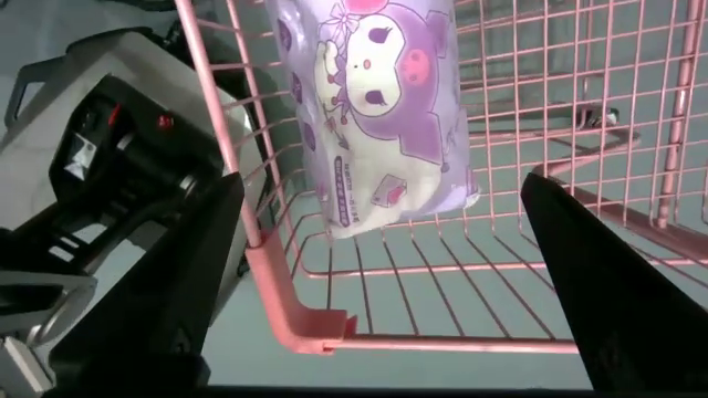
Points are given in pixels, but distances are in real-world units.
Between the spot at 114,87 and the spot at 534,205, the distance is 82 cm.
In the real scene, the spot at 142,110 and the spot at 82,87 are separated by 11 cm, point to point.
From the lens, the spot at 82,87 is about 71 cm away.
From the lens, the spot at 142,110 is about 73 cm away.
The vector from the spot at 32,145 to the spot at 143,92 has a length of 27 cm.
